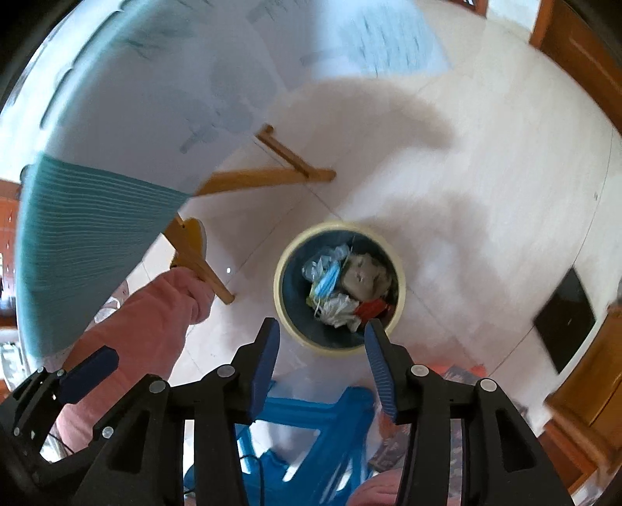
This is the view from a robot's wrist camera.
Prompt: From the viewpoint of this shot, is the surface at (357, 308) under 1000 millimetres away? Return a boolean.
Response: true

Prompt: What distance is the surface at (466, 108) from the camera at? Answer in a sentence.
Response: The distance from the camera to the surface at (466, 108) is 656 millimetres.

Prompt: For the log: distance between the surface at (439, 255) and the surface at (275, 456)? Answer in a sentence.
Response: The real-world distance between the surface at (439, 255) and the surface at (275, 456) is approximately 953 millimetres.

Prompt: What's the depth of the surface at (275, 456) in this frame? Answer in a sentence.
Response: The surface at (275, 456) lies at roughly 701 millimetres from the camera.

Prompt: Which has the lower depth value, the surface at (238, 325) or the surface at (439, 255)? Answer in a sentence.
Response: From the camera's viewpoint, the closer of the surface at (238, 325) and the surface at (439, 255) is the surface at (439, 255).

